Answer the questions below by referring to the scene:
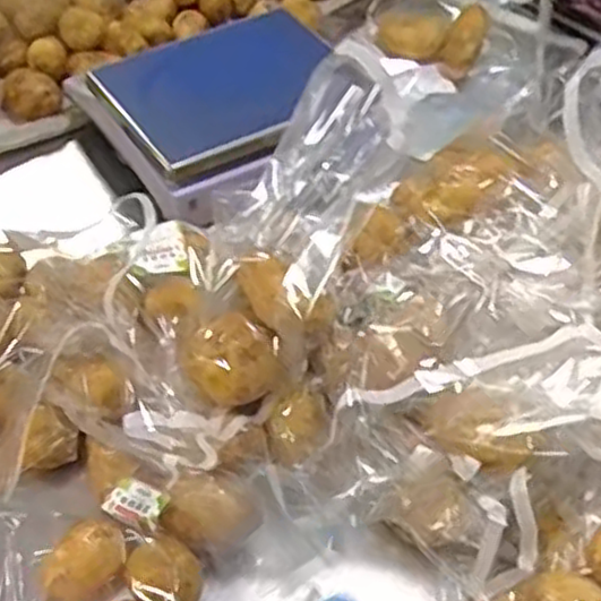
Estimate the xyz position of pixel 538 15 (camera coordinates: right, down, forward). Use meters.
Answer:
(0.307, -0.371, 1.228)

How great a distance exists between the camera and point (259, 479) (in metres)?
0.65

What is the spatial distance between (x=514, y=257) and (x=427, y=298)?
10.7cm

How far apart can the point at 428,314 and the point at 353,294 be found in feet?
0.21

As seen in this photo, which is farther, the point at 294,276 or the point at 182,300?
the point at 182,300

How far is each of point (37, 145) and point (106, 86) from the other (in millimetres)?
112

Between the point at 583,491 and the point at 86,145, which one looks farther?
the point at 86,145

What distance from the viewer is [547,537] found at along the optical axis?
2.115 feet

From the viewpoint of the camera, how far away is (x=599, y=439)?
24.48 inches

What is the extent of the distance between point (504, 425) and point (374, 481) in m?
0.10

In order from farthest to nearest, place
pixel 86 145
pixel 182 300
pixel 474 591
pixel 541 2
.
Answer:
pixel 541 2
pixel 86 145
pixel 182 300
pixel 474 591

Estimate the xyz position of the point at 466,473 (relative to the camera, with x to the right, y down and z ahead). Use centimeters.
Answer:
(12.4, 13.3, 62.4)

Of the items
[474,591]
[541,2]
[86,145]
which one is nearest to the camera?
[474,591]

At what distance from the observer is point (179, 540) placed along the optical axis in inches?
24.72

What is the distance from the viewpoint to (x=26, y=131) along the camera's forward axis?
1.01 metres

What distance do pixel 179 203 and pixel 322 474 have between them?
1.187 feet

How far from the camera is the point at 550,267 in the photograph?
722 millimetres

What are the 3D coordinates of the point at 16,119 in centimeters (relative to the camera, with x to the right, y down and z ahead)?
(-35.8, -22.6, 101.7)

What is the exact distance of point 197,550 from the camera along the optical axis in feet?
2.09

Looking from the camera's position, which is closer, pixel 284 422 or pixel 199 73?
pixel 284 422

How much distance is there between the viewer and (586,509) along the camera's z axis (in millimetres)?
634

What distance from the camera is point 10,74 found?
42.58 inches

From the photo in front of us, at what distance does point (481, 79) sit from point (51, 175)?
587 millimetres
